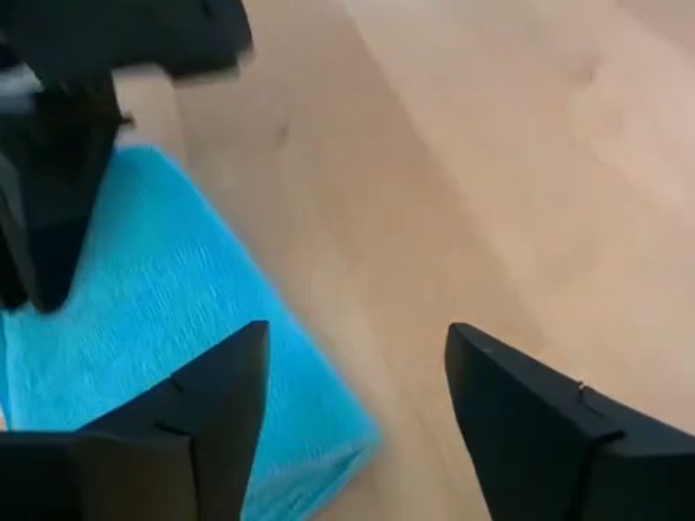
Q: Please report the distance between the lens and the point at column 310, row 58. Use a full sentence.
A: The range from the camera to the point at column 310, row 58 is 22.3 cm.
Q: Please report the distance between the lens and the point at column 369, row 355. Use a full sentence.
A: The range from the camera to the point at column 369, row 355 is 15.2 cm.
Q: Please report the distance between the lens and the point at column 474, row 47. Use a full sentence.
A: The range from the camera to the point at column 474, row 47 is 20.0 cm.
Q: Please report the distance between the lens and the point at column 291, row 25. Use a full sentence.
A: The range from the camera to the point at column 291, row 25 is 23.8 cm.
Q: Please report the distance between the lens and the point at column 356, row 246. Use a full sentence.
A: The range from the camera to the point at column 356, row 246 is 17.1 cm.
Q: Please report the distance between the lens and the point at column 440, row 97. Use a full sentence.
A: The range from the camera to the point at column 440, row 97 is 19.2 cm.
